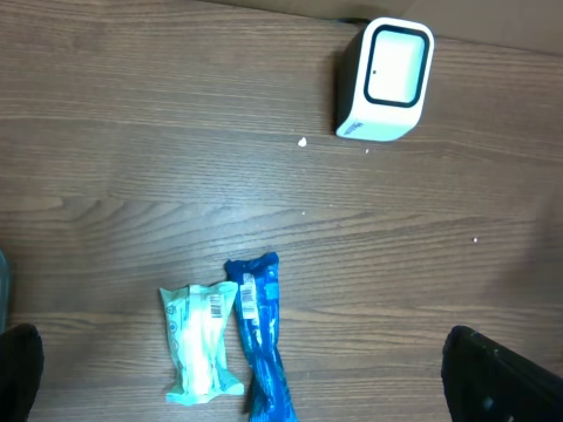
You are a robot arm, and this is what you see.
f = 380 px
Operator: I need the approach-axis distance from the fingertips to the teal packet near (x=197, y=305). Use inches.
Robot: Looks like 9.7 inches.
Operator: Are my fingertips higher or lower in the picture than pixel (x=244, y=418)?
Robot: In the picture, the fingertips appear higher than pixel (x=244, y=418).
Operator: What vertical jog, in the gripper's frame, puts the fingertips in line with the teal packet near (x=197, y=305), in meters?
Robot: The TCP, moving up or down in the gripper's own frame to center on the teal packet near (x=197, y=305), needs to go 0.193 meters down.
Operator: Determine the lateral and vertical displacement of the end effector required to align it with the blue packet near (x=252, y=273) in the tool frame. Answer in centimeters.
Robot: The alignment correction needed for the blue packet near (x=252, y=273) in the gripper's own frame is 1.6 centimeters right and 17.8 centimeters down.
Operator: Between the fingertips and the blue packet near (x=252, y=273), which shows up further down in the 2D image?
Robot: In the 2D image, the fingertips appear further down.
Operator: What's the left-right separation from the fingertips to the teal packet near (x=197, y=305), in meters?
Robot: Roughly 0.043 meters left for the teal packet near (x=197, y=305).
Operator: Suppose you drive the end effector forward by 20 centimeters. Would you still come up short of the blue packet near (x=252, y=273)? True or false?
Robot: True
